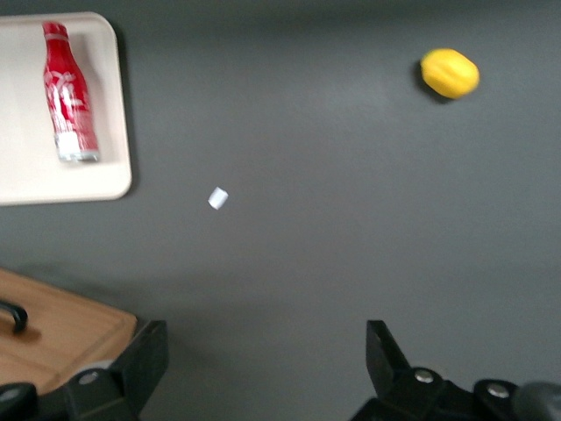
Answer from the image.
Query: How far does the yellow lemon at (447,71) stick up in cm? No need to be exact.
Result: Roughly 4 centimeters
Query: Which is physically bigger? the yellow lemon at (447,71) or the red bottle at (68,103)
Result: The red bottle
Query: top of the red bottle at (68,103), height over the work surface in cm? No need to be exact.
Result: Roughly 5 centimeters
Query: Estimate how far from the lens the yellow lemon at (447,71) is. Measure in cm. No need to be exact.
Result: Roughly 47 centimeters
